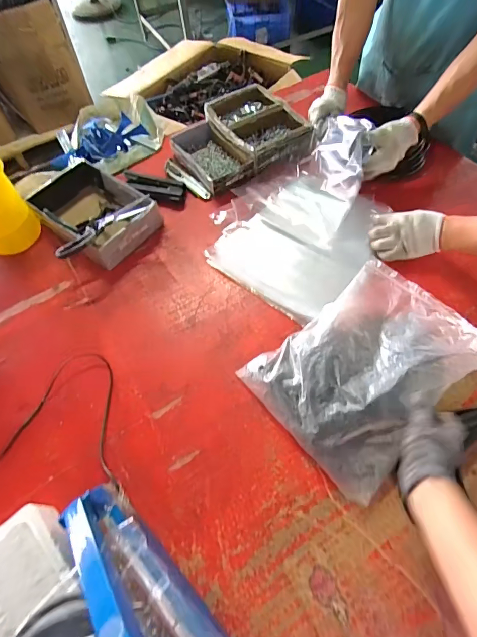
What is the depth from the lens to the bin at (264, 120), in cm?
94.2
